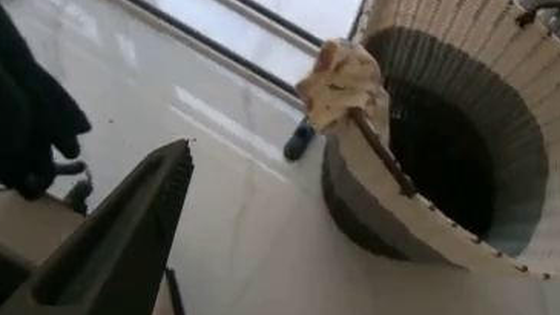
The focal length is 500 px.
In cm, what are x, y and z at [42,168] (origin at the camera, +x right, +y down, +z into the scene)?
(-25.3, 1.2, 56.6)

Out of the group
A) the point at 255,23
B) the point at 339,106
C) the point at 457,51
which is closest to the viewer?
the point at 339,106

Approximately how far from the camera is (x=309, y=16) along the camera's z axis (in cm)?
121.5

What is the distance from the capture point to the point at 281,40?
3.883ft

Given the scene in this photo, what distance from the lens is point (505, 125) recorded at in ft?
2.915

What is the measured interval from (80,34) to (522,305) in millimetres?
1133

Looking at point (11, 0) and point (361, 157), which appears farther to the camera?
point (11, 0)

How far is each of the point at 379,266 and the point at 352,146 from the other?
0.457m

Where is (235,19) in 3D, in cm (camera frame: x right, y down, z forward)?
(-9.8, -32.3, 118.7)

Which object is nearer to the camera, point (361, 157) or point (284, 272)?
point (361, 157)

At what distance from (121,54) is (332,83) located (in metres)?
0.663

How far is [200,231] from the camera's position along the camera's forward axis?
1.024 m

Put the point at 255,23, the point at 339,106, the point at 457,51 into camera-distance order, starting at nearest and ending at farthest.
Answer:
the point at 339,106 → the point at 457,51 → the point at 255,23

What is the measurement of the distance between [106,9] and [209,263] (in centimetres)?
60.5

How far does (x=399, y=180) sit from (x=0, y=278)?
1.830ft

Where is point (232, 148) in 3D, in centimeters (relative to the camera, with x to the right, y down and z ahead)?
(-9.7, -1.9, 108.7)

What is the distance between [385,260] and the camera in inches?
41.05

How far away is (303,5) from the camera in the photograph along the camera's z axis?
1221mm

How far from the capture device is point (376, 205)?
776mm

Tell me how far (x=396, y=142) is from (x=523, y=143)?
245 mm

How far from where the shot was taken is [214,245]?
1018 mm

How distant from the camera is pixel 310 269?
1024 millimetres
